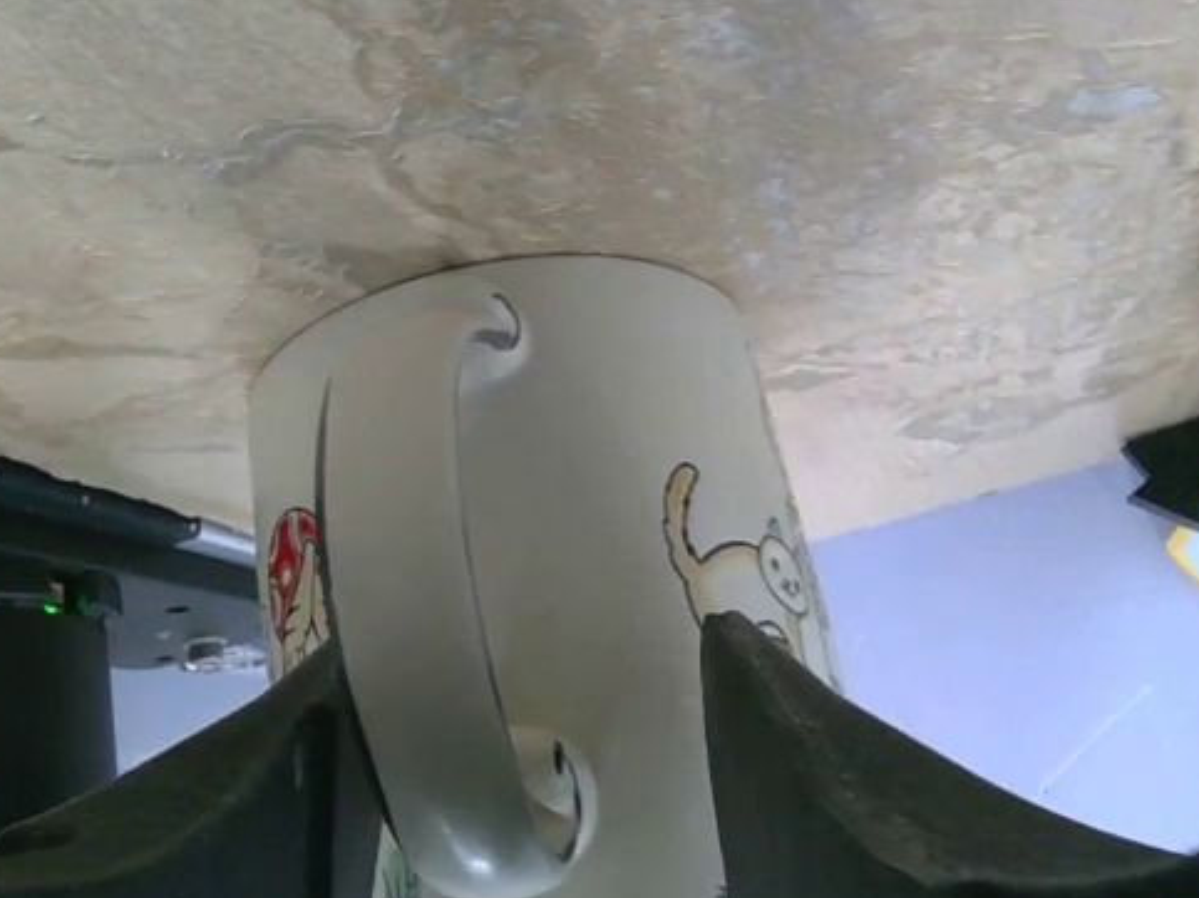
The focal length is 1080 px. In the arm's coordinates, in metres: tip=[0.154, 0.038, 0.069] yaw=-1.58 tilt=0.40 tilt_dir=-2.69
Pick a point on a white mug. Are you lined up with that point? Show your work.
White mug: pixel (522, 489)
Going straight down, the gripper lands at: (549, 623)
Offset right in the picture ≈ 0.000 m
Offset up in the picture ≈ 0.000 m
Picture right, in the arm's axes = (cos(yaw), sin(yaw)) = (cos(-1.58), sin(-1.58)) = (-0.009, -1.000)
Picture up, in the arm's axes = (-sin(yaw), cos(yaw)) = (1.000, -0.009)
Move = offset right × picture right + offset up × picture up = 0.000 × (-0.009, -1.000) + 0.000 × (1.000, -0.009) = (0.000, 0.000) m
Target = tip + move = (0.154, 0.038) + (0.000, 0.000) = (0.154, 0.038) m
Distance to move = √(0.000² + 0.000²) = 0.000 m
Lined up (within 0.02 m)? 0.000 < 0.02, so yes
